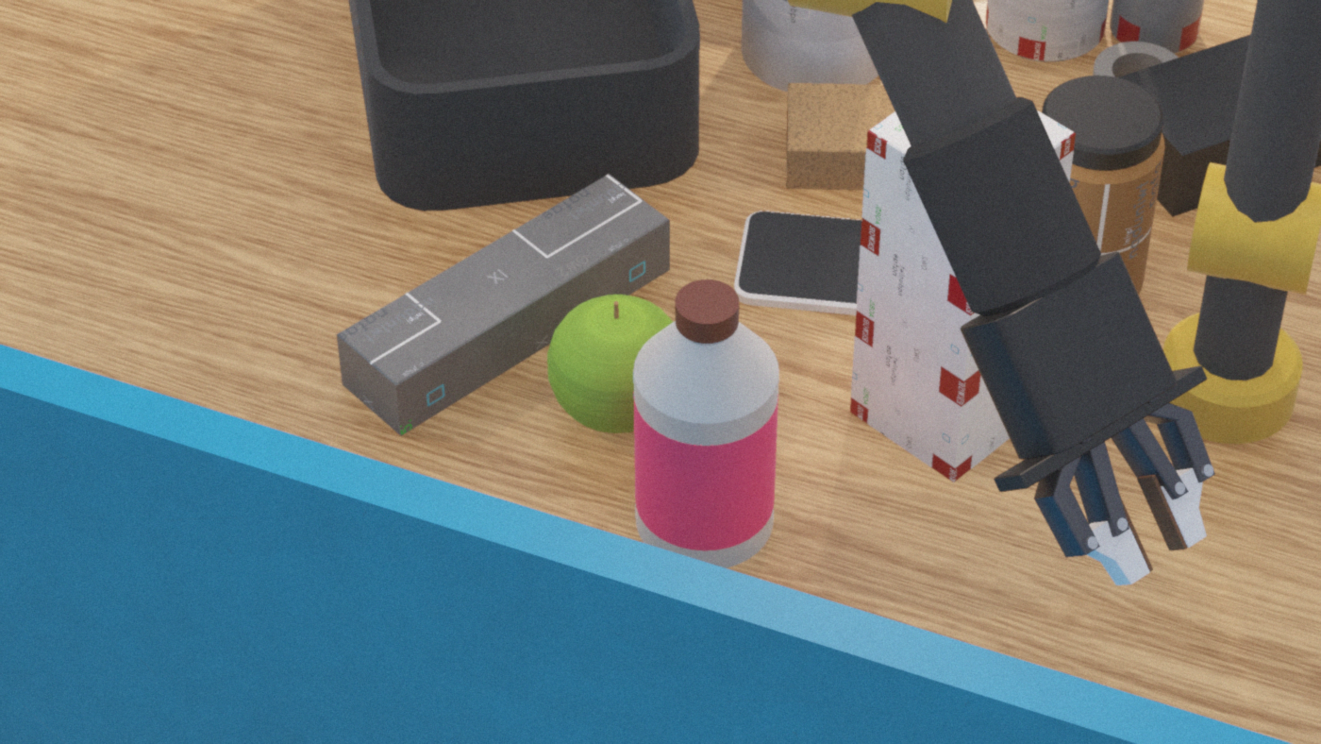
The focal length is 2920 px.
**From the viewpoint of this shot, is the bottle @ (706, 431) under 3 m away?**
Yep.

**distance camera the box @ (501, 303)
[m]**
Roughly 1.52 m.

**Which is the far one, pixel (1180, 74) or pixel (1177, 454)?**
Pixel (1180, 74), it's more distant.

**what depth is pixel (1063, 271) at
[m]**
The camera is 1.03 m from pixel (1063, 271).

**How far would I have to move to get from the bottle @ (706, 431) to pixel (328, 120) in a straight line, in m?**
Best guess: 0.42 m.

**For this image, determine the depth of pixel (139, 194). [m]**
I'd say 1.64 m.

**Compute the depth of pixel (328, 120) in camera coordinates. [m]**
1.69 m from the camera.

